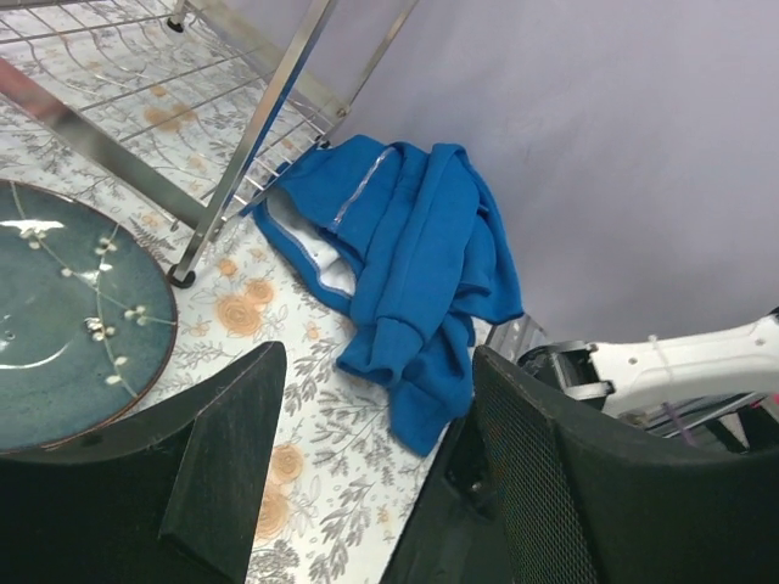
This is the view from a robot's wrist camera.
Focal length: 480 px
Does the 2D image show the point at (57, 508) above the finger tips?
No.
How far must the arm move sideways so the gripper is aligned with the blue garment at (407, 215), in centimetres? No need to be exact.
Around 3 cm to the right.
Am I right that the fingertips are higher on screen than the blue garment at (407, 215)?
No.
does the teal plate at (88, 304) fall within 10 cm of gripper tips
no
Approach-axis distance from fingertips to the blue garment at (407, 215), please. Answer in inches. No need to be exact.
Around 14 in to go.
